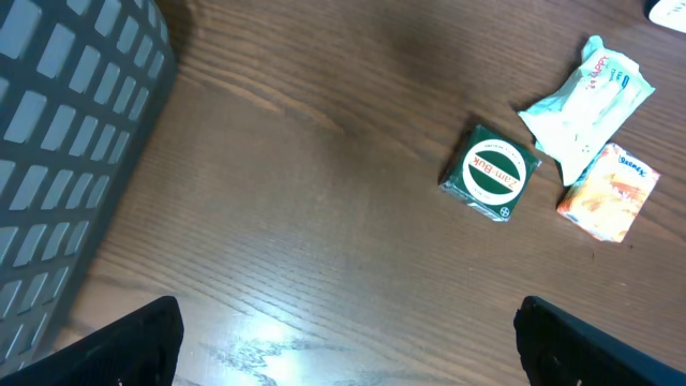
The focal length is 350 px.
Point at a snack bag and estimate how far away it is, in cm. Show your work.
Location: (572, 121)
Edge pixels: (543, 150), (631, 59)
Size in pixels = sqrt((631 - 543)^2 + (150 - 59)^2) = 127 px
Actual size: about 11.1 cm
Depth = focal length * actual size / size in pixels = 350 * 11.1 / 127 = 30.6 cm
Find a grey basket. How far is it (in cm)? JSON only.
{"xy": [89, 65], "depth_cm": 19.6}
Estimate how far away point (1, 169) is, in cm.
16.4
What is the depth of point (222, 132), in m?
0.314
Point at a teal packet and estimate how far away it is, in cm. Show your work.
Location: (487, 178)
Edge pixels: (472, 206), (510, 141)
Size in pixels = sqrt((510 - 472)^2 + (206 - 141)^2) = 75 px
Actual size: about 6.4 cm
Depth = focal length * actual size / size in pixels = 350 * 6.4 / 75 = 29.9 cm
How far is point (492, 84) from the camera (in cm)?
33.0
